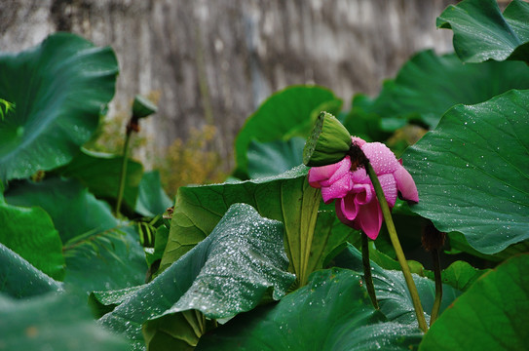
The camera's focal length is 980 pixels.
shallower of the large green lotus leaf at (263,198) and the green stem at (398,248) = The green stem.
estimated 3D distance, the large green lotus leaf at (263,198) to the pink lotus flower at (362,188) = 0.3 m.
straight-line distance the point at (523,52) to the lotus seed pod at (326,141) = 0.6 m.
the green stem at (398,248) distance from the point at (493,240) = 0.2 m.
